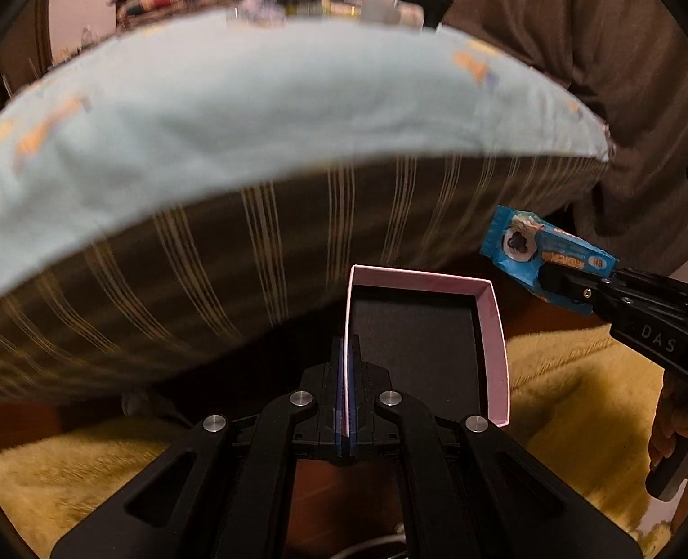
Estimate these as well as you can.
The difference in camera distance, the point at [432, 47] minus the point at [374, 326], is 2.0 centimeters.
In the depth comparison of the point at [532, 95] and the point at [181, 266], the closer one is the point at [181, 266].
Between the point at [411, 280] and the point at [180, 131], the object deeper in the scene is the point at [411, 280].
